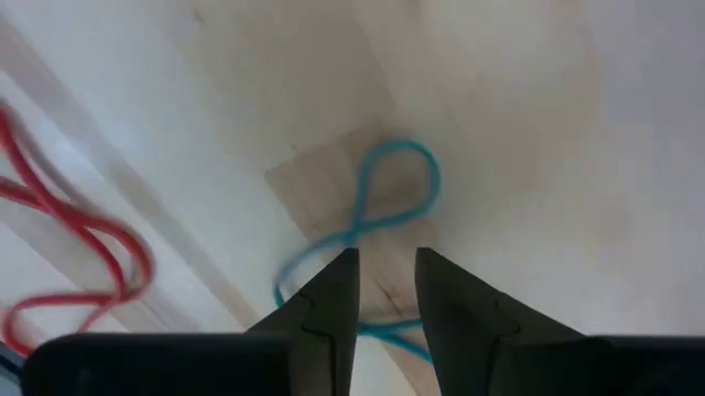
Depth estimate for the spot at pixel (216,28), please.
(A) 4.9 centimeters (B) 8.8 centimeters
B
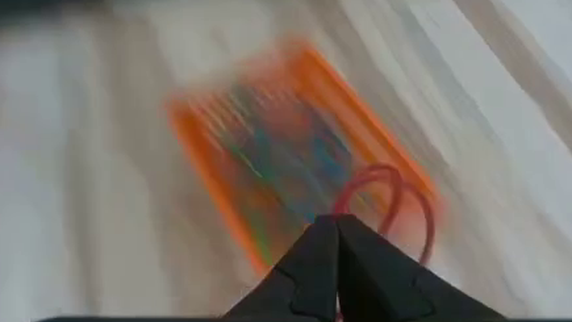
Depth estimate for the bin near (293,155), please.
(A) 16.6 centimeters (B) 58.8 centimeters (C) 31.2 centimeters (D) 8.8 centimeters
C
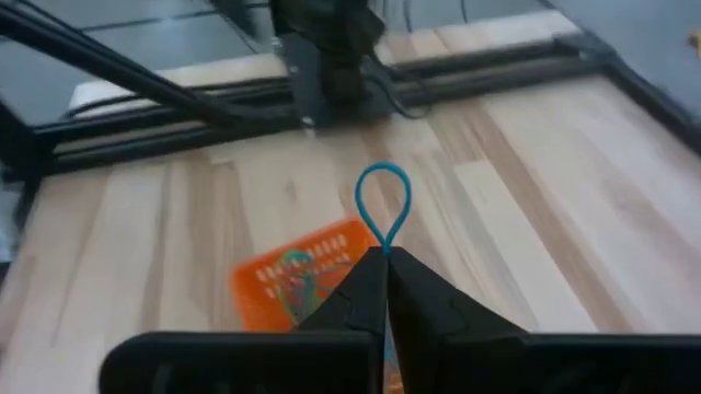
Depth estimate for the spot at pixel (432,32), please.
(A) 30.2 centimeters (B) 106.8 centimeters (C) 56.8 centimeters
C
